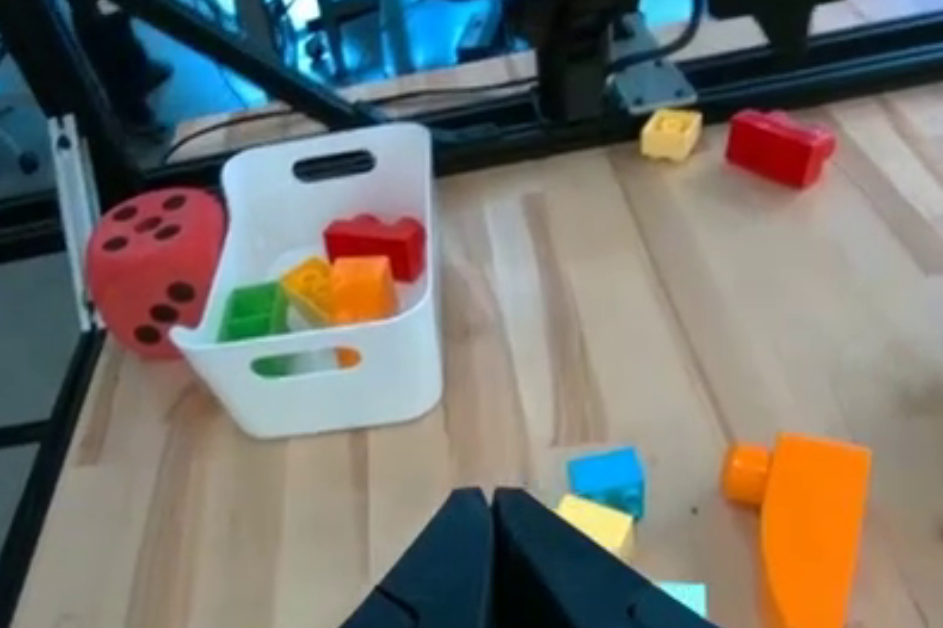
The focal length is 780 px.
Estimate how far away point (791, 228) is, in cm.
48.9
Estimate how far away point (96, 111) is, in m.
0.55
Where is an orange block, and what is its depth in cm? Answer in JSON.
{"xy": [800, 478], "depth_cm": 33.0}
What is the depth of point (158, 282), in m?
0.46
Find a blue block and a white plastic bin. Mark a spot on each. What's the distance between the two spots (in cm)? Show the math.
Blue block: at (605, 473), depth ≈ 35.0 cm
White plastic bin: at (323, 399), depth ≈ 41.9 cm
Gap across the image ≈ 14.0 cm
Depth gap = 41.9 - 35.0 = 6.9 cm
Distance = √(gap across the image² + depth gap²) = √(14.0² + 6.9²) = 15.6 cm
